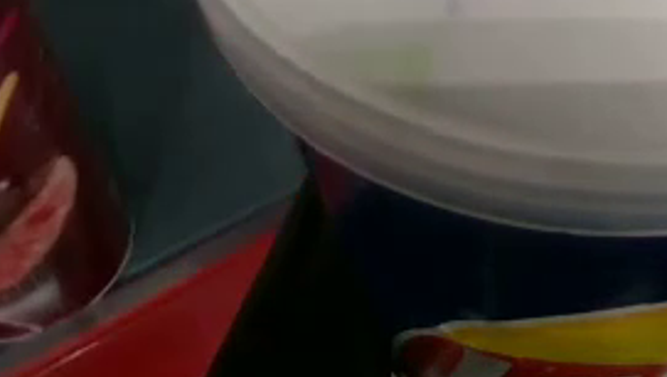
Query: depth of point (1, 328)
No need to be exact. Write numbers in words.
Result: ten inches
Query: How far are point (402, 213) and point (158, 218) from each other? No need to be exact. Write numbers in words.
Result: nine inches
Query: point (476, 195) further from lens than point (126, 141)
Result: no
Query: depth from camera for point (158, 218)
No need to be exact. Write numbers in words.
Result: eleven inches
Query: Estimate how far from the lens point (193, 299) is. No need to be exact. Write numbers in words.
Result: eleven inches
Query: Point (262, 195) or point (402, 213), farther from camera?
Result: point (262, 195)
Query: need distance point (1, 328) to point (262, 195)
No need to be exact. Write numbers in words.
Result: three inches
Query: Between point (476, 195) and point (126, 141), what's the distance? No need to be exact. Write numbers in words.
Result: eleven inches
